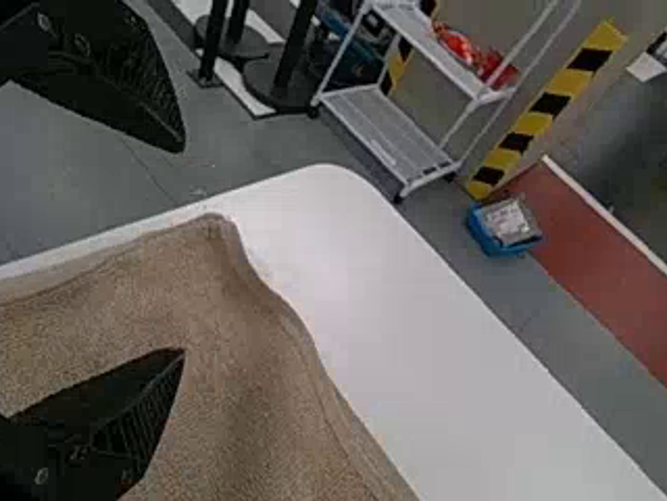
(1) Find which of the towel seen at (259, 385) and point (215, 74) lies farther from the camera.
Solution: It would be point (215, 74).
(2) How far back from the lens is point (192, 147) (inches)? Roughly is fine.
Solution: Estimated at 59 inches.
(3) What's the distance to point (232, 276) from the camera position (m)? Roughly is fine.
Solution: Estimated at 0.24 meters.
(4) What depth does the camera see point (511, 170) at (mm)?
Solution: The camera is 1922 millimeters from point (511, 170).
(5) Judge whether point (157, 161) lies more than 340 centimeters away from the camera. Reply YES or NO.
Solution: NO
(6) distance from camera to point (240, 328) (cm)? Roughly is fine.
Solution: Approximately 23 centimeters.
